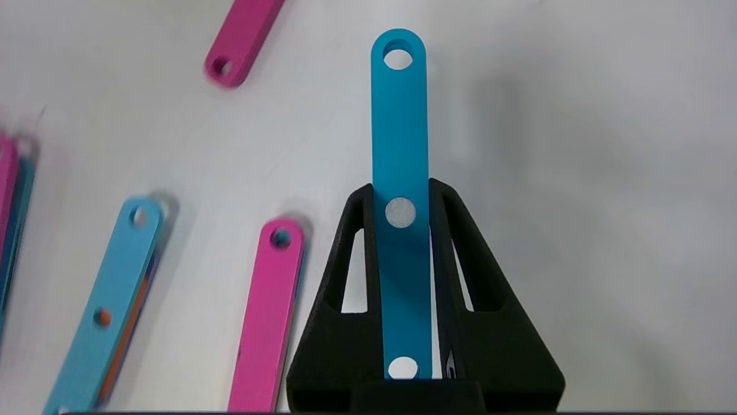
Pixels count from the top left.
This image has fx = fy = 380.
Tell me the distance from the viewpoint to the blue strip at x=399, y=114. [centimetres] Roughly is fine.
13 cm

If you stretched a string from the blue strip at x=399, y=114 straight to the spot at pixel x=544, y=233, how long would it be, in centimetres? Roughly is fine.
9 cm

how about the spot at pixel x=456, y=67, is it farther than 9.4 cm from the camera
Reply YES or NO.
YES

